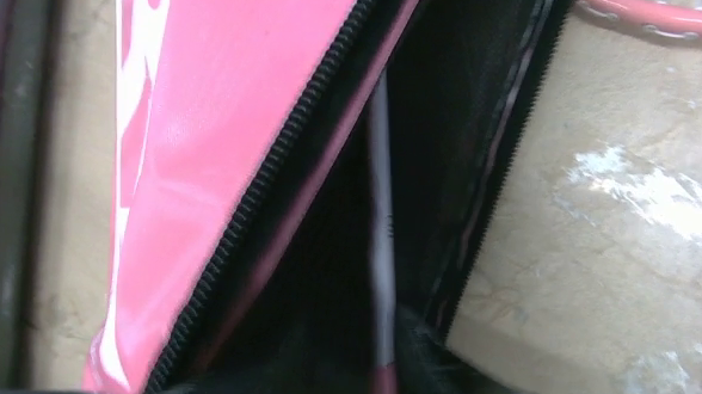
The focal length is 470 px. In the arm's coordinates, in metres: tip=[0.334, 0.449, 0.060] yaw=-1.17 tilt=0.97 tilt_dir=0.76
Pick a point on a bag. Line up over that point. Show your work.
Bag: pixel (241, 376)
Spot straight below the gripper: (344, 315)
Offset right in the image ~ 0.012 m, after correcting for the viewing angle (in raw pixels, the point is left of the landing spot)
Offset up in the image ~ -0.005 m
Image right, in the arm's axes = (cos(yaw), sin(yaw)) = (cos(-1.17), sin(-1.17)) = (0.390, -0.921)
Image up, in the arm's axes = (-sin(yaw), cos(yaw)) = (0.921, 0.390)
Move = offset right * image right + offset up * image up = 0.012 * (0.390, -0.921) + (-0.005) * (0.921, 0.390) = (0.000, -0.013) m
Goal = tip + move = (0.334, 0.449) + (0.000, -0.013) = (0.334, 0.436) m
Length of the move = sqrt(0.000**2 + (-0.013)**2) = 0.013 m
Lined up already (within 0.02 m)? 0.013 < 0.02, so yes
